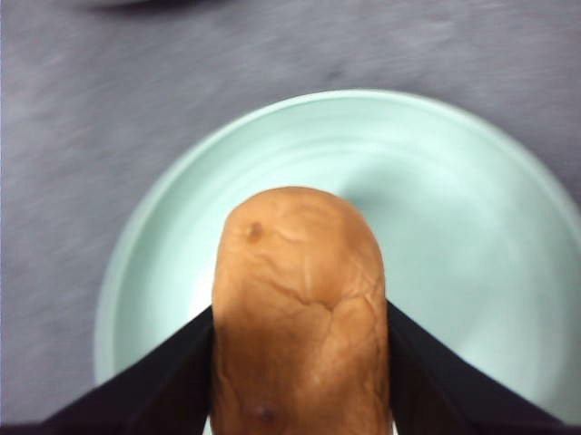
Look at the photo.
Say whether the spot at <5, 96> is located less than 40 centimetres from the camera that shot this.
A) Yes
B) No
A
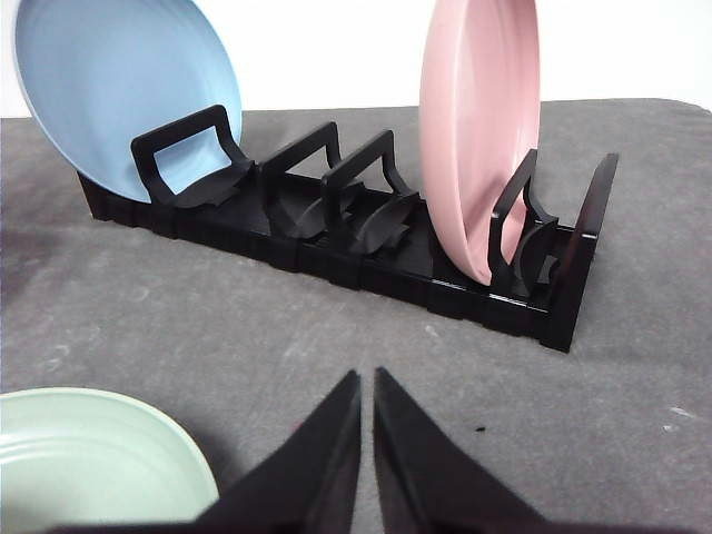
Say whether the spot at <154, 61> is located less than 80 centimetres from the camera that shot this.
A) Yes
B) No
A
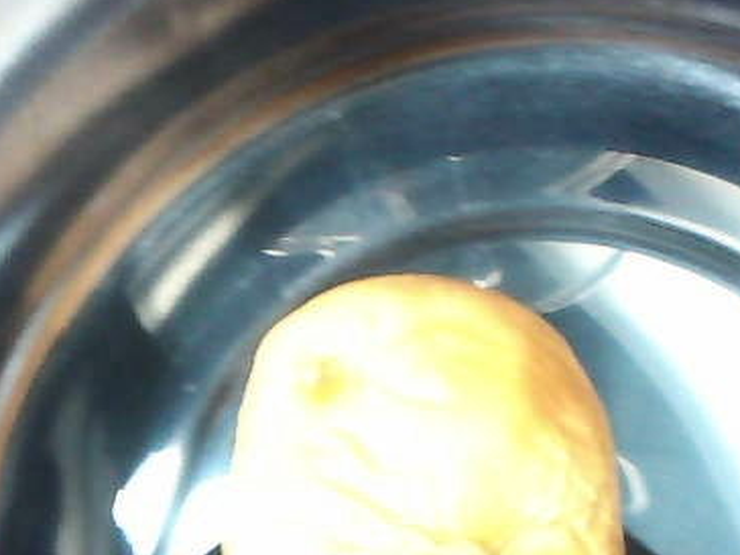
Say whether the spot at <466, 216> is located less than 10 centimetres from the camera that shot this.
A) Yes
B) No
B
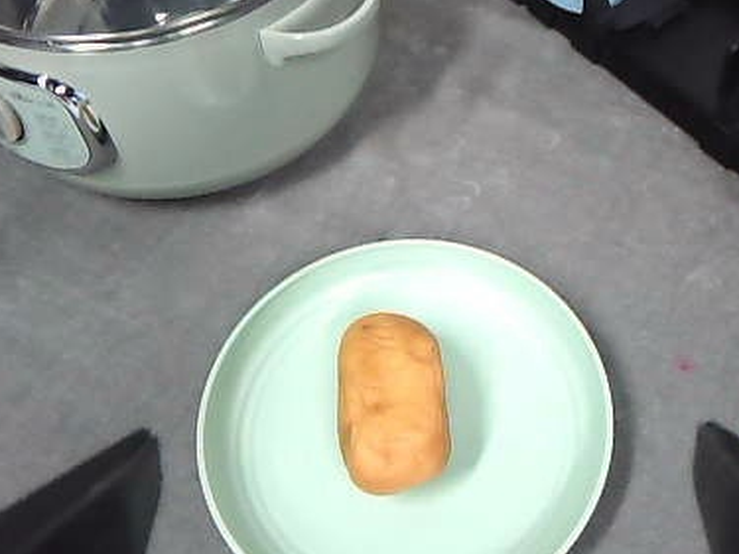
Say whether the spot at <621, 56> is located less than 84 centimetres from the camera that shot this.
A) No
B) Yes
B
